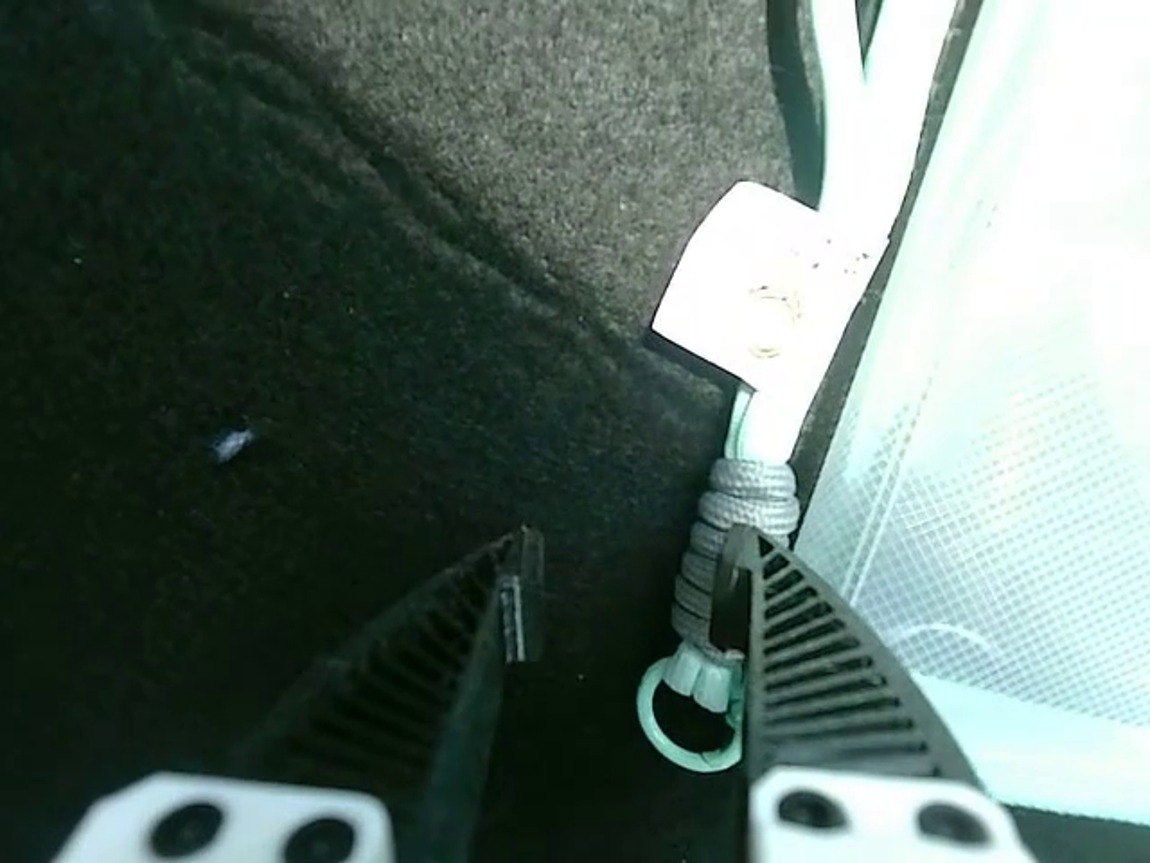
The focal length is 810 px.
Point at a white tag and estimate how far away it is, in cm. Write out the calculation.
Pixel: (768, 283)
Endpoints: (726, 368), (805, 207)
Apparent size = sqrt((805 - 726)**2 + (368 - 207)**2) = 179 px
Physical size ~ 3.0 cm
Depth = focal length * physical size / apparent size = 810 * 3.0 / 179 = 13.6 cm
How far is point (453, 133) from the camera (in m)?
0.136
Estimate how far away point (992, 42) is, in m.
0.132
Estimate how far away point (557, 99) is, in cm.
13.5
